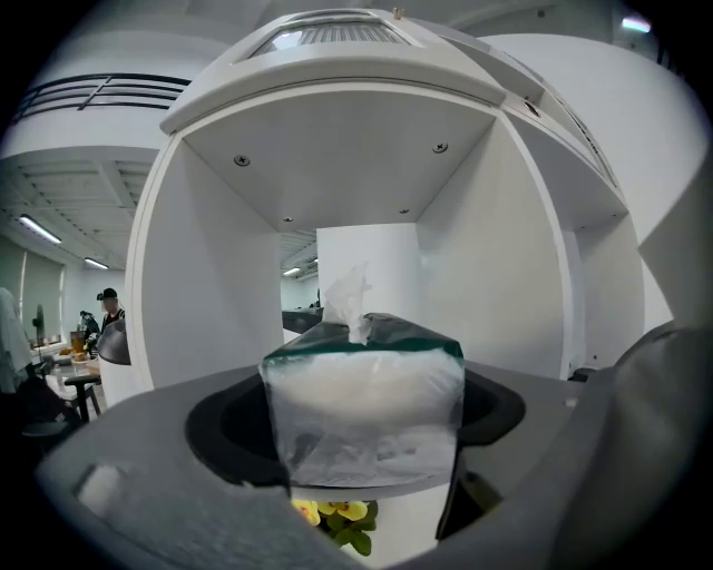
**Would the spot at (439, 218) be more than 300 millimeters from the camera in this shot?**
No.

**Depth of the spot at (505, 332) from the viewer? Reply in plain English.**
The depth of the spot at (505, 332) is 116 millimeters.

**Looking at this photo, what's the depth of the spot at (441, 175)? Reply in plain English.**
Judging by eye, the spot at (441, 175) is 165 millimeters from the camera.

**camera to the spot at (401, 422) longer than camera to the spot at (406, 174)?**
No.

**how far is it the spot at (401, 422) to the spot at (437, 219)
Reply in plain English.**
The distance from the spot at (401, 422) to the spot at (437, 219) is 238 millimeters.

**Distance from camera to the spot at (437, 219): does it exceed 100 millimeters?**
Yes.

